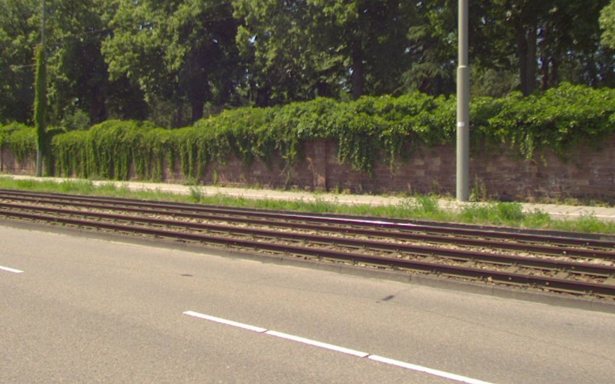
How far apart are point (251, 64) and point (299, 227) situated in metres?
26.0

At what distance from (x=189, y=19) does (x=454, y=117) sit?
1726 cm

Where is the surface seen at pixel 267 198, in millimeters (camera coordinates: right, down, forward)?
(-1176, 186, 17447)

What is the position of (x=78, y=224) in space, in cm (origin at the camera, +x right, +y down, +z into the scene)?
(-456, 65, 1178)

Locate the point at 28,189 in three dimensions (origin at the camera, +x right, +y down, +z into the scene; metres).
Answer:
(-10.98, -0.06, 22.95)

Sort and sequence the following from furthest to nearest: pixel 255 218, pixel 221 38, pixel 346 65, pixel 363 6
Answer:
1. pixel 221 38
2. pixel 346 65
3. pixel 363 6
4. pixel 255 218

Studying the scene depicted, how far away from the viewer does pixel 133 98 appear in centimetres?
4736

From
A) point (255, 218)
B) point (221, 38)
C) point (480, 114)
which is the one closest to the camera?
point (255, 218)

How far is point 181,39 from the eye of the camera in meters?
30.5

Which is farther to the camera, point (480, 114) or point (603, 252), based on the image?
point (480, 114)

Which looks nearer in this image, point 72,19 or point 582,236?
point 582,236

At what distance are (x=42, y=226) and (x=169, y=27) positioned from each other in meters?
25.2

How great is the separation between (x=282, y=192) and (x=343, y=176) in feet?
9.74

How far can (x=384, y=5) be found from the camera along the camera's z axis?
23777 millimetres

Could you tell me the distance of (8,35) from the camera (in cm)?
4621

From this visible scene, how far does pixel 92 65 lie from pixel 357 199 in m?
31.8

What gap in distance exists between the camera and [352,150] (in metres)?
21.6

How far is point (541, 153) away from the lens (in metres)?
18.4

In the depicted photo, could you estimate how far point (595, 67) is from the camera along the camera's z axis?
3734cm

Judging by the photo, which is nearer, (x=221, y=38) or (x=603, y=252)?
(x=603, y=252)

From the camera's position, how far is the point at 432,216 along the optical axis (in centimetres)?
1448

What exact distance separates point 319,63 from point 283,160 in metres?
6.48

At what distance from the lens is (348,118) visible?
21406 mm
